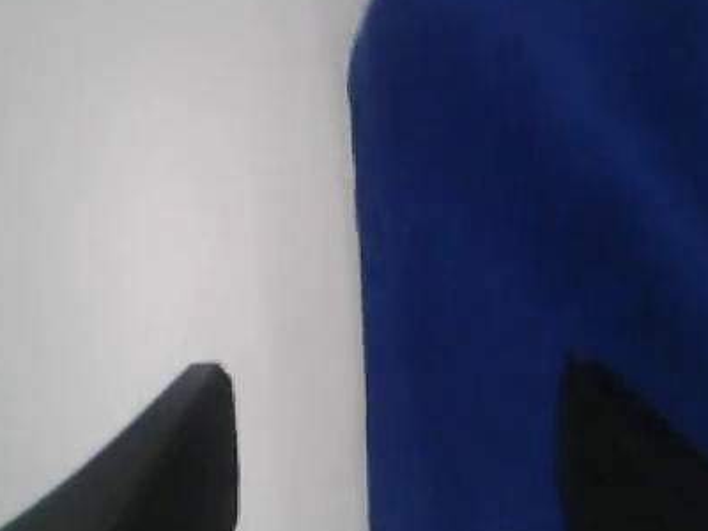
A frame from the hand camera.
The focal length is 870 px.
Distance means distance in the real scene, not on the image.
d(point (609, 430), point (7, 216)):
15 centimeters.
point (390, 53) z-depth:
18 centimeters.
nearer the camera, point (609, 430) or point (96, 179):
Point (609, 430).
